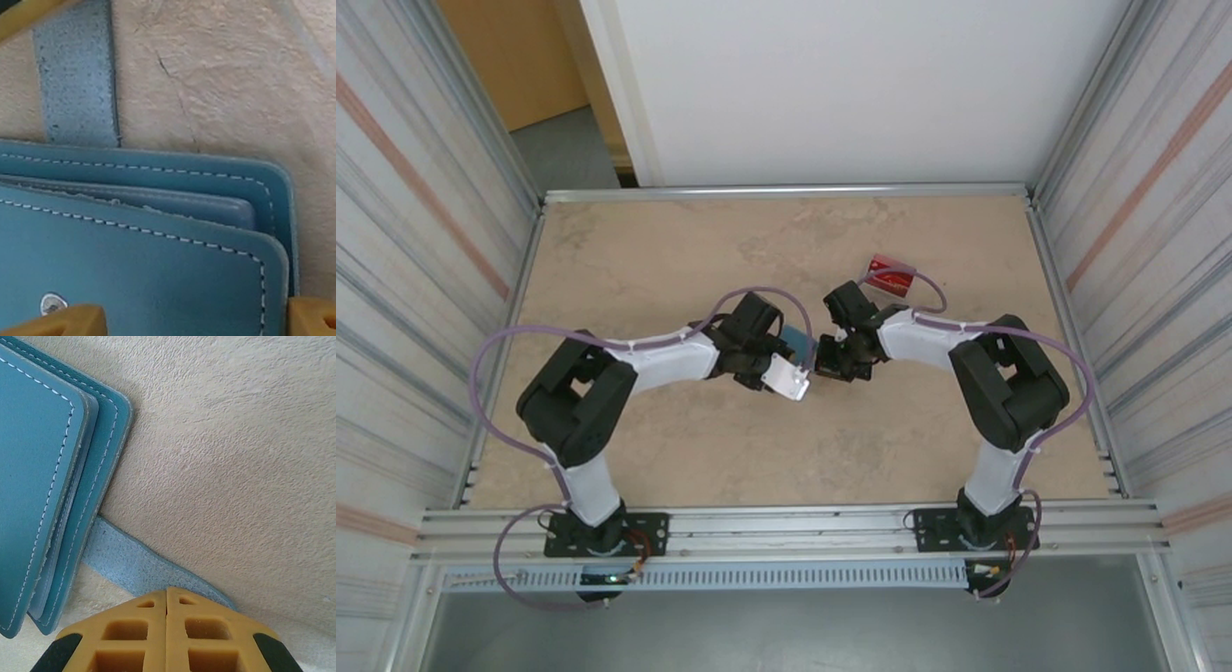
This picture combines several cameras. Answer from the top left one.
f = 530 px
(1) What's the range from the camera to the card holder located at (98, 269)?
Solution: 10.9 cm
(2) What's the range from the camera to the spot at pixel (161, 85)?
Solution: 11.1 cm
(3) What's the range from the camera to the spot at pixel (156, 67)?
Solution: 11.0 cm
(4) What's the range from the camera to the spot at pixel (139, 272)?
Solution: 10.3 cm
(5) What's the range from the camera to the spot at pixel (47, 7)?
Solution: 7.9 cm
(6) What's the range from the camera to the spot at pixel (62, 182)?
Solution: 12.0 cm
